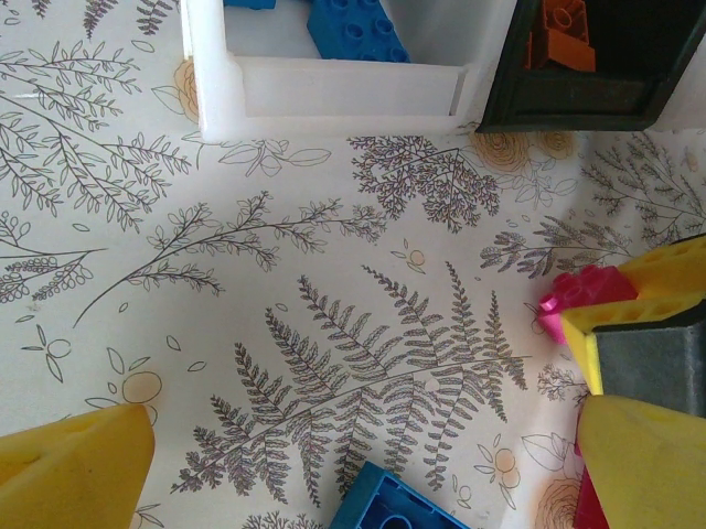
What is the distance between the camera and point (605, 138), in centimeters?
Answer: The depth is 26.9 cm.
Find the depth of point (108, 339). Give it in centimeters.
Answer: It's 15.3 cm away.
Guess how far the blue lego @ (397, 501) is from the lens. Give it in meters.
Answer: Roughly 0.155 m.
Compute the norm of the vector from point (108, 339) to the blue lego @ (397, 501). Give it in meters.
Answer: I get 0.119 m.
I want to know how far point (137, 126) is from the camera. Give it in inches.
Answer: About 6.9 in from the camera.
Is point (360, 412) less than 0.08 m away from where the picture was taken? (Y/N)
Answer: N.
